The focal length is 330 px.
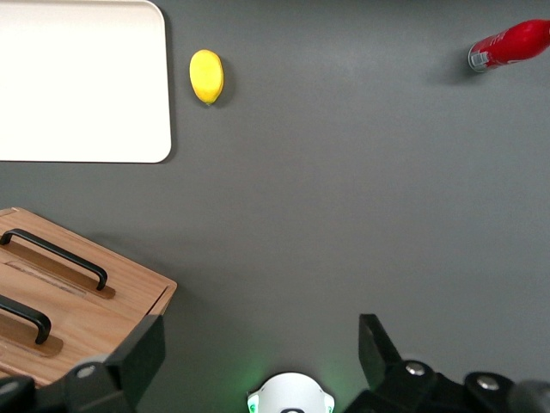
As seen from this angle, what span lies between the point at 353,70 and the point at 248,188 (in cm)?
28.1

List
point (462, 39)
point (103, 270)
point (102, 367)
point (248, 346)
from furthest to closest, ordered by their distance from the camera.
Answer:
point (248, 346) > point (462, 39) > point (103, 270) > point (102, 367)

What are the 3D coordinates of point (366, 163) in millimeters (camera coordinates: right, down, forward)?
(162, -81, 615)

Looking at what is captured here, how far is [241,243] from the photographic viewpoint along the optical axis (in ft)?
2.127

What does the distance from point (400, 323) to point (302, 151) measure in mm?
415

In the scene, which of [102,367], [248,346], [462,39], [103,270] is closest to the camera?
[102,367]

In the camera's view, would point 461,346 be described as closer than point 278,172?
No

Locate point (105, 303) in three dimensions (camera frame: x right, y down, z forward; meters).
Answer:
(-0.268, 0.149, 0.507)

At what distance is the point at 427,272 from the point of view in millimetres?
667

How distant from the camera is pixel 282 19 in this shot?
1.834 feet

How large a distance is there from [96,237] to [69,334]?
26.2cm

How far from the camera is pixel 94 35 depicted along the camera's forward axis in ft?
1.837

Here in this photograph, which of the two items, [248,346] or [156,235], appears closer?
[156,235]

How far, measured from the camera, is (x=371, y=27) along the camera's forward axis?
1.848 feet

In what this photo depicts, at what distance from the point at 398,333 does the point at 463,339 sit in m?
0.144

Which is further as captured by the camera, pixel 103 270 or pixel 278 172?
pixel 278 172

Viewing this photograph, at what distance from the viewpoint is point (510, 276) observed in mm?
672

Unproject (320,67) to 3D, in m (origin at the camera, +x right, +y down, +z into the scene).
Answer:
(0.072, -0.243, 0.577)

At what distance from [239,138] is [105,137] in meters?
0.244

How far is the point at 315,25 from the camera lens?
22.11 inches

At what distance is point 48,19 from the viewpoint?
553 millimetres

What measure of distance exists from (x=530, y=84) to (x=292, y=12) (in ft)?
1.453

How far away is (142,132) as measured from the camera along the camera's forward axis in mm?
597
